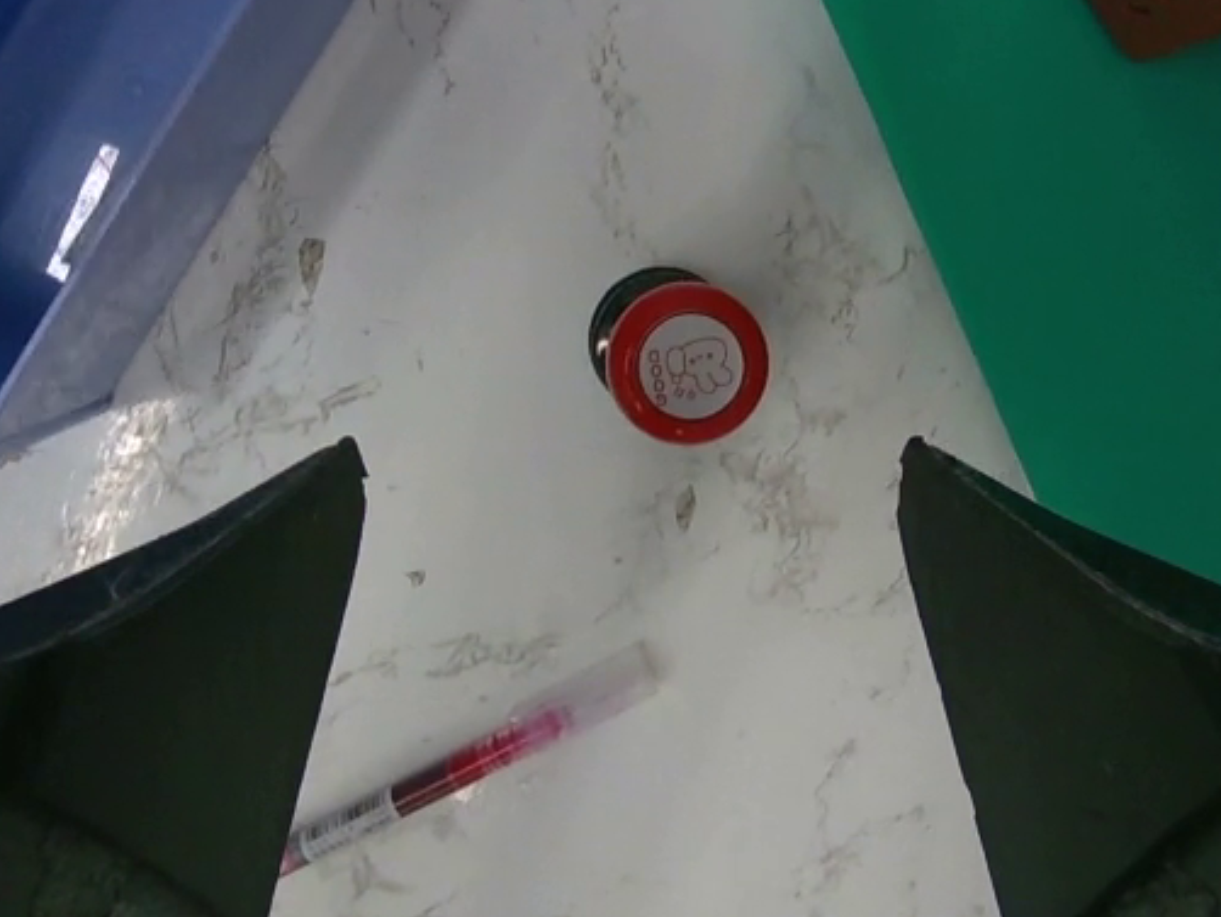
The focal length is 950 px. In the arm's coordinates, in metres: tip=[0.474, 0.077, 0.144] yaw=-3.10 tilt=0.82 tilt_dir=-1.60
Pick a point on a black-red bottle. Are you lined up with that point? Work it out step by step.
Black-red bottle: at (682, 363)
Where the gripper would land if lowered vertically: (596, 388)
Gap right in the image ≈ 0.015 m
Gap up in the image ≈ 0.012 m
Image right, in the arm's axes = (cos(yaw), sin(yaw)) = (cos(-3.10), sin(-3.10)) = (-0.999, -0.042)
Image up, in the arm's axes = (-sin(yaw), cos(yaw)) = (0.042, -0.999)
Move = gap right × image right + gap up × image up = 0.015 × (-0.999, -0.042) + 0.012 × (0.042, -0.999) = (-0.014, -0.013) m
Goal = tip + move = (0.474, 0.077) + (-0.014, -0.013) = (0.460, 0.064) m
Length of the move = √((-0.014)² + (-0.013)²) = 0.019 m
Lined up (within 0.02 m)? 0.019 < 0.02, so yes
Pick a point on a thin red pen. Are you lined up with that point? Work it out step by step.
Thin red pen: at (463, 760)
Where the gripper would land if lowered vertically: (596, 388)
Gap right in the image ≈ -0.041 m
Gap up in the image ≈ -0.108 m
Image right, in the arm's axes = (cos(yaw), sin(yaw)) = (cos(-3.10), sin(-3.10)) = (-0.999, -0.042)
Image up, in the arm's axes = (-sin(yaw), cos(yaw)) = (0.042, -0.999)
Move = gap right × image right + gap up × image up = -0.041 × (-0.999, -0.042) + (-0.108) × (0.042, -0.999) = (0.036, 0.110) m
Goal = tip + move = (0.474, 0.077) + (0.036, 0.110) = (0.510, 0.187) m
Length of the move = √(0.036² + 0.110²) = 0.116 m
Lined up (within 0.02 m)? 0.116 ≥ 0.02, so no
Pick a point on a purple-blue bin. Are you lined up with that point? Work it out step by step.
Purple-blue bin: at (88, 66)
Where the gripper would land if lowered vertically: (596, 388)
Gap right in the image ≈ -0.137 m
Gap up in the image ≈ 0.090 m
Image right, in the arm's axes = (cos(yaw), sin(yaw)) = (cos(-3.10), sin(-3.10)) = (-0.999, -0.042)
Image up, in the arm's axes = (-sin(yaw), cos(yaw)) = (0.042, -0.999)
Move = gap right × image right + gap up × image up = -0.137 × (-0.999, -0.042) + 0.090 × (0.042, -0.999) = (0.141, -0.084) m
Goal = tip + move = (0.474, 0.077) + (0.141, -0.084) = (0.615, -0.007) m
Length of the move = √(0.141² + (-0.084)²) = 0.164 m
Lined up (within 0.02 m)? 0.164 ≥ 0.02, so no
